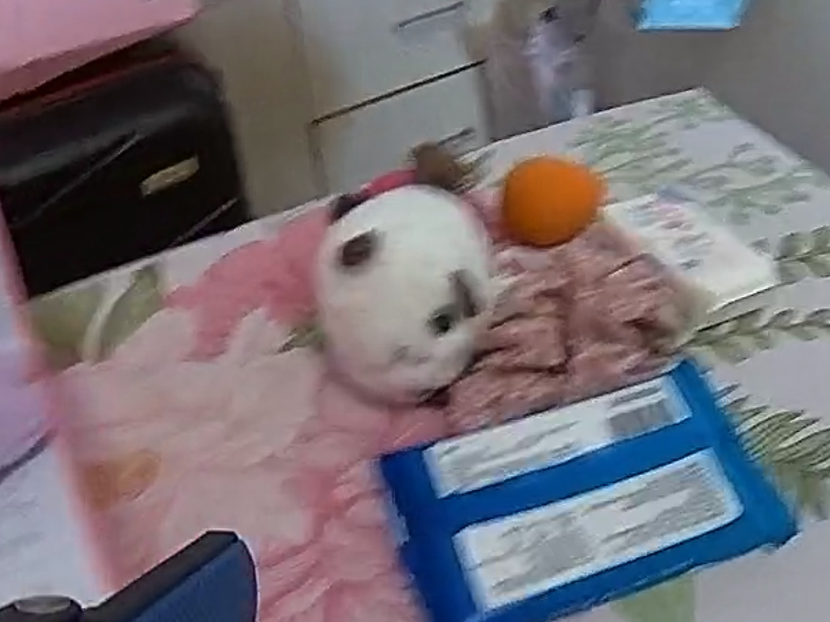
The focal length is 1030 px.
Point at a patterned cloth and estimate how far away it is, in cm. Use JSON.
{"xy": [591, 317], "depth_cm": 38.8}
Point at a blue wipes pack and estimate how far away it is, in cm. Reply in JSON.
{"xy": [584, 509], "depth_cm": 33.9}
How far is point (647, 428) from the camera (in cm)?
36.0
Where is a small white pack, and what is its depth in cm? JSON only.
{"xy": [687, 248], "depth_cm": 44.5}
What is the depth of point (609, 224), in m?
0.460
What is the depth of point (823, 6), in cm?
88.3
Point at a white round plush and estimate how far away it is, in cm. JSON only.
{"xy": [405, 303], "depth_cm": 36.6}
